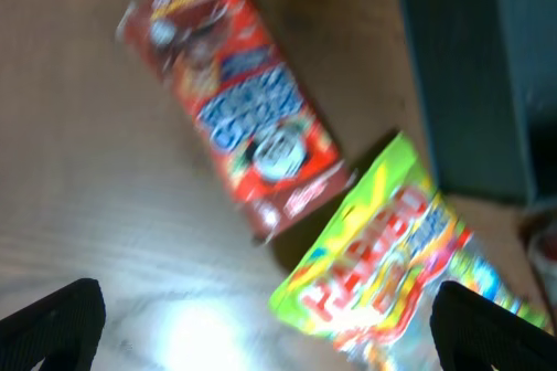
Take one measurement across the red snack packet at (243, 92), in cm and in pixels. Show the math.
Physical size ≈ 6.3 cm
Opposite edges: (194, 127), (286, 63)
Size in the image = √((286 − 194)² + (127 − 63)²) = 112 px
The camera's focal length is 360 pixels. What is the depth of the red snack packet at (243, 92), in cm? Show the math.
Depth = focal length × physical size ÷ size in the image = 360 × 6.3 ÷ 112 = 20.2 cm
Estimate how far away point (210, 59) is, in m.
0.189
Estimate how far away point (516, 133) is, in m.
0.182
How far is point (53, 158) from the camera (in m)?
0.224
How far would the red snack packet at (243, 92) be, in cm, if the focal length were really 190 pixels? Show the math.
Depth = focal length × physical size ÷ size in the image = 190 × 6.3 ÷ 112 = 10.7 cm
